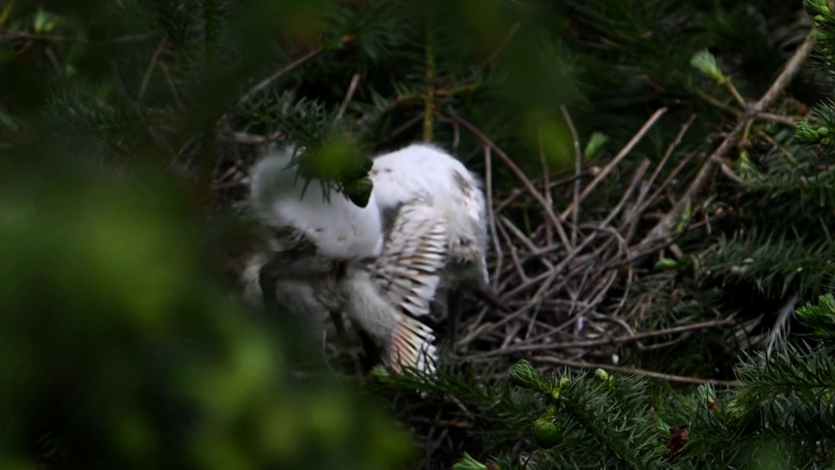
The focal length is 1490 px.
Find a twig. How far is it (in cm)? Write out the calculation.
Position in the image: (607, 341)
Edges: (471, 356), (732, 323)
Size in the image = sqrt((732 - 471)**2 + (356 - 323)**2) = 263 px
Actual size ~ 27.8 cm
Distance = focal length * actual size / size in the image = 1490 * 27.8 / 263 = 157.5 cm
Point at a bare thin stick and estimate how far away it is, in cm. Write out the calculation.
Position in the image: (730, 143)
Edges: (646, 247), (816, 32)
Size in the image = sqrt((816 - 646)**2 + (247 - 32)**2) = 274 px
Actual size ~ 32.3 cm
Distance = focal length * actual size / size in the image = 1490 * 32.3 / 274 = 175.6 cm
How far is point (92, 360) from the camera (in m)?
0.86
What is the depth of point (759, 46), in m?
1.90
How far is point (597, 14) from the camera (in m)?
1.84
